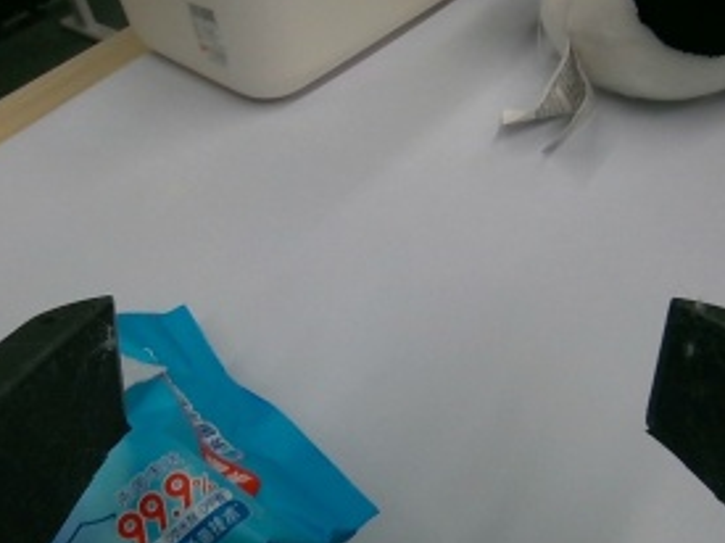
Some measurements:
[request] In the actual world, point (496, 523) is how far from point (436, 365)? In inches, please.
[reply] 2.6 inches
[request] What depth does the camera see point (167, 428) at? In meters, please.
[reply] 0.151 meters
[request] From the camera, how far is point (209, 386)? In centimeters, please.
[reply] 20.0 centimeters
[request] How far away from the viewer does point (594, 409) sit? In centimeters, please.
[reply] 22.2 centimeters
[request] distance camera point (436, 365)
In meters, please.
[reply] 0.238 meters
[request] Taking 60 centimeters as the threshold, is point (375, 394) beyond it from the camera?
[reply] no
